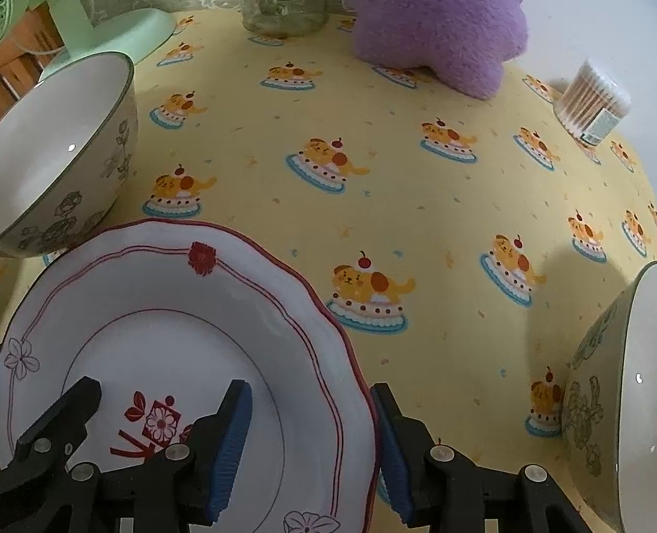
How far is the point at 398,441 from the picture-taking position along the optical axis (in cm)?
7.9

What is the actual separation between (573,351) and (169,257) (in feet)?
0.68

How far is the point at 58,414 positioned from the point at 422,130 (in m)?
0.24

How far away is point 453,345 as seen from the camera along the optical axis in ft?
0.45

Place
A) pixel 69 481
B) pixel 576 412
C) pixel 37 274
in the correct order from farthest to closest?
pixel 37 274
pixel 576 412
pixel 69 481

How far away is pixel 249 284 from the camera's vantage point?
0.12m

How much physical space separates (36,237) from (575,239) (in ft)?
0.95

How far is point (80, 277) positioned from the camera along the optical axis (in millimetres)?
115

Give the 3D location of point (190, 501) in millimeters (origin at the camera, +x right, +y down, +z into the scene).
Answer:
(-31, 52, 54)

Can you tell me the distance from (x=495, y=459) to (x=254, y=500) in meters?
0.11

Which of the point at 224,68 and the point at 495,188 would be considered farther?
the point at 224,68

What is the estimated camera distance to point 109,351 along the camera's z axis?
0.391 ft

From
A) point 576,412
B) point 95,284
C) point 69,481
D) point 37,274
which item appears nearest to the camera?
point 69,481

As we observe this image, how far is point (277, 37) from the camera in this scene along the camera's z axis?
229mm

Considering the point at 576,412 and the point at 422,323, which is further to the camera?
the point at 422,323

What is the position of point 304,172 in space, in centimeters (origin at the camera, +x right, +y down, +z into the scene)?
(-1.2, -5.1, 16.9)

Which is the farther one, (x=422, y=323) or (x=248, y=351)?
(x=422, y=323)

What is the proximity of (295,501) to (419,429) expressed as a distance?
54 mm

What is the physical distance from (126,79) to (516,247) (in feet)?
0.70

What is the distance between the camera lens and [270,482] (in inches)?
4.09

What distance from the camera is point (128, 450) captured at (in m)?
0.10

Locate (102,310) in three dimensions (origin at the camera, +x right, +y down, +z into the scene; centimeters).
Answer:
(-10.1, 1.7, 11.9)

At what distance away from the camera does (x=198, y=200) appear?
6.27 inches
